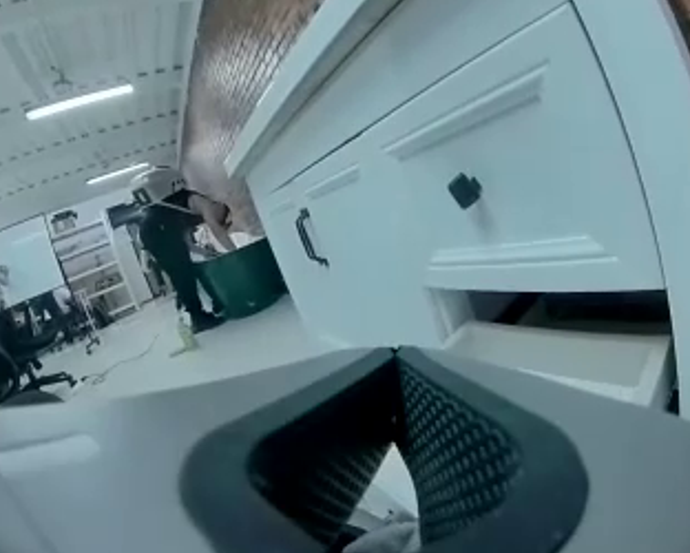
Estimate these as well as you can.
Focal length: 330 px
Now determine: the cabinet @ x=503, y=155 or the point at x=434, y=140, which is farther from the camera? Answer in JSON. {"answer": "point at x=434, y=140"}
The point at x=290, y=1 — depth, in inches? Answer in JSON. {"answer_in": 43.6}
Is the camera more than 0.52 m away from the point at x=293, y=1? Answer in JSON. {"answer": true}
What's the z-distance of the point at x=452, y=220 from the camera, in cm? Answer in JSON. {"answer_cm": 34.2}
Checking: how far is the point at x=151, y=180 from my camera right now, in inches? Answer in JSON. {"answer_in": 103.8}
